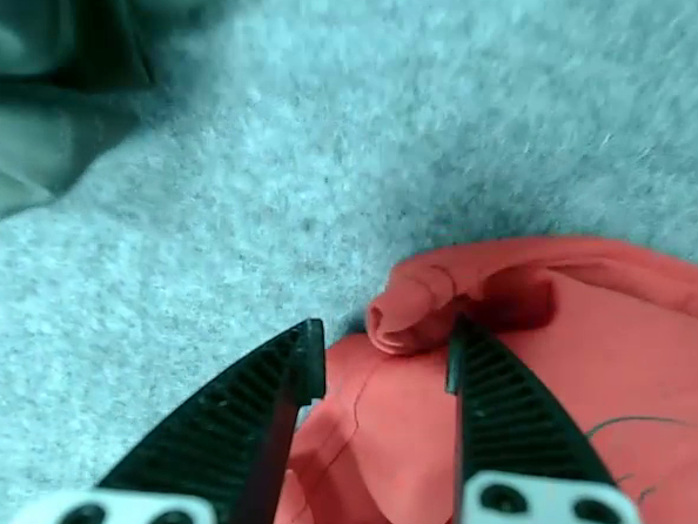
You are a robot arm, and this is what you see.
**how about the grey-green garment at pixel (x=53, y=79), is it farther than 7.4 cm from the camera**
Yes.

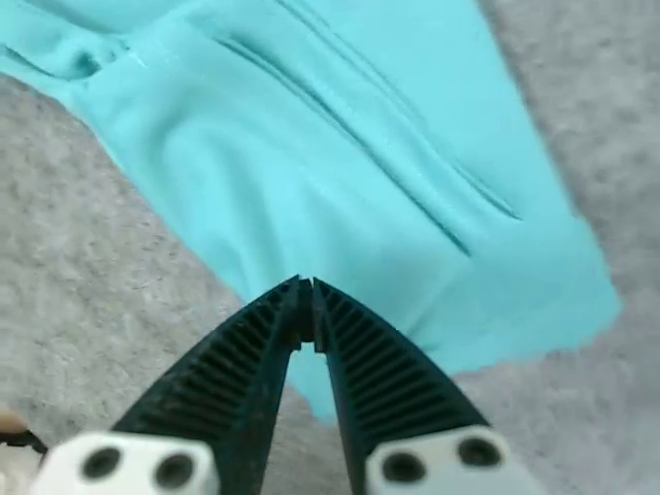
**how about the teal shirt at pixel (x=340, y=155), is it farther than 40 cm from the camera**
No.

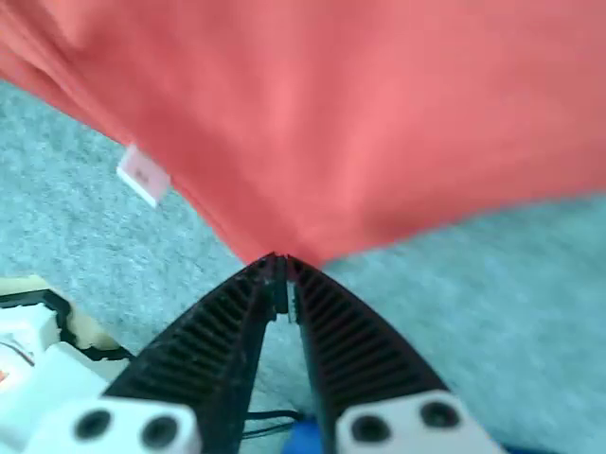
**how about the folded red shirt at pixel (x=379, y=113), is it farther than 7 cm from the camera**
Yes.

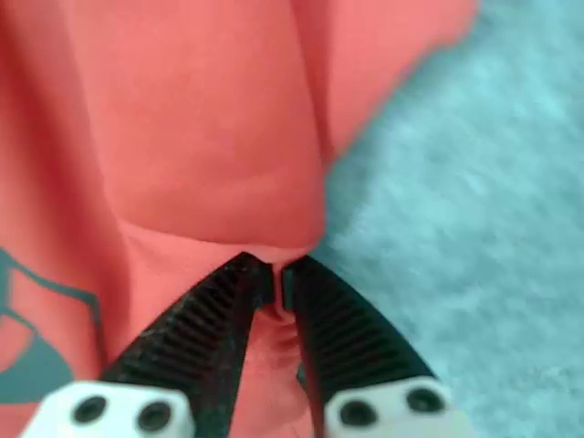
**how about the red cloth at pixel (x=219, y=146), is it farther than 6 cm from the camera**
Yes.

